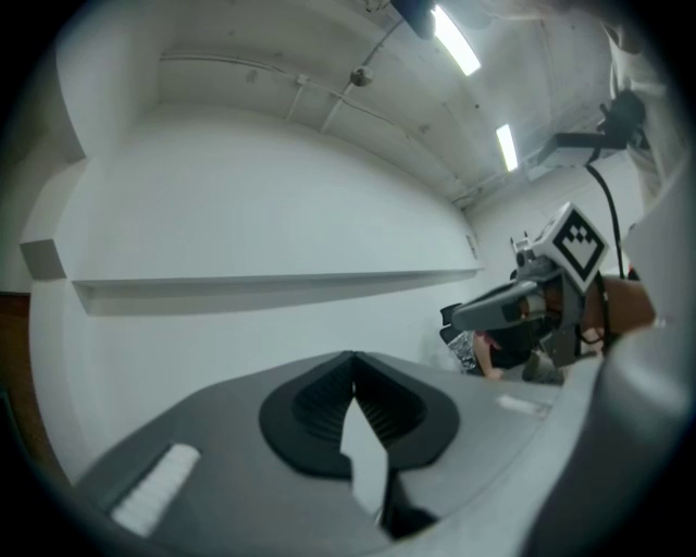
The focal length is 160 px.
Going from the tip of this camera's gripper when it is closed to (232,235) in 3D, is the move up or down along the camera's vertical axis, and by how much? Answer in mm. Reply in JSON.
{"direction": "up", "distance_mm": 238}

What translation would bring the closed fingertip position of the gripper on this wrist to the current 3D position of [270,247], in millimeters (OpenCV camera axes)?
(-411, -186, 667)

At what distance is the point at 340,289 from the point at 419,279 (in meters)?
0.989

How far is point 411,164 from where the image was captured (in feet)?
6.836

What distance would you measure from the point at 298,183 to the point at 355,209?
462 millimetres

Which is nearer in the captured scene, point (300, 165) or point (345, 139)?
point (300, 165)

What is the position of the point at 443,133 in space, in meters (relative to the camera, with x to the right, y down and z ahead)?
(1.336, -2.021, 1.737)

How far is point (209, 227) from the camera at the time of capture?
626 mm

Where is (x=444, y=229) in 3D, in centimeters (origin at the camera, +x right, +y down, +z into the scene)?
(143.3, -68.2, 225.8)

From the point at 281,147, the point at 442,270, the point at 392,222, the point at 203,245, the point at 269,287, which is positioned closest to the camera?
the point at 203,245

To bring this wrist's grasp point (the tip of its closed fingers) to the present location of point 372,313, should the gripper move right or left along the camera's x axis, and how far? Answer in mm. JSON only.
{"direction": "right", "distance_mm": 159}

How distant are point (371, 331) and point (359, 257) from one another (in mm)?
538

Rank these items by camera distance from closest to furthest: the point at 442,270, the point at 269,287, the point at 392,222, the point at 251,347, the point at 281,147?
the point at 251,347
the point at 269,287
the point at 281,147
the point at 392,222
the point at 442,270

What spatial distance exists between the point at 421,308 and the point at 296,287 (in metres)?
1.237

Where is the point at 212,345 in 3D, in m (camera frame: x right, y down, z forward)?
(-0.653, 0.342, 0.611)

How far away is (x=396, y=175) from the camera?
1.931 m

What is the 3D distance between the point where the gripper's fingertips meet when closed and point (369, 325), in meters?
1.094

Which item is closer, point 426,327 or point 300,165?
point 300,165

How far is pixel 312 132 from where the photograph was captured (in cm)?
130.2

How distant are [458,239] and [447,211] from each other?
62.1 centimetres

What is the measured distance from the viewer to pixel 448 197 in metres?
3.008

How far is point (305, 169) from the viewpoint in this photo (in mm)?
1082

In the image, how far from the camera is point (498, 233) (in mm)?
2983

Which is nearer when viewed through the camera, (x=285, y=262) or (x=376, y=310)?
(x=285, y=262)

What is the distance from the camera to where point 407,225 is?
1607 mm

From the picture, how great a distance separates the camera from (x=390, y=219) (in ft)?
4.825

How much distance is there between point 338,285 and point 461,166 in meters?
3.242
